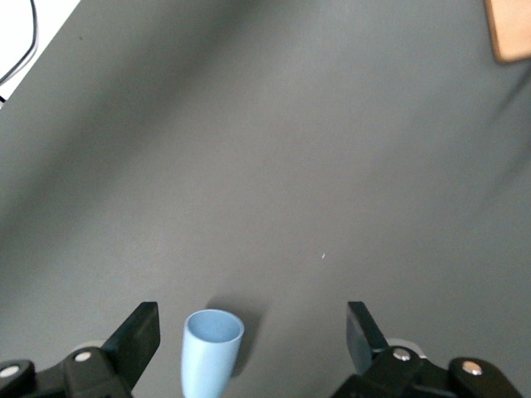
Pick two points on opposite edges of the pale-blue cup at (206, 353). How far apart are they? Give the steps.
Real span ≈ 6.6 cm
Edges: (182, 352), (236, 356)
Span in the image = √((236 - 182)² + (356 - 352)²) = 54 px
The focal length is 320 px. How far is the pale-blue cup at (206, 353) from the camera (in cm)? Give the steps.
Distance from the camera = focal length · real span / span in the image = 320 · 6.6 / 54 = 39.1 cm
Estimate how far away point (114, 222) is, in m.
0.471
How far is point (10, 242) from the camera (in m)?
0.483
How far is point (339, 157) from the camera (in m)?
0.446
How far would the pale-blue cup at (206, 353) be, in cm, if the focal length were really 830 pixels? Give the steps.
Distance from the camera = focal length · real span / span in the image = 830 · 6.6 / 54 = 101.4 cm
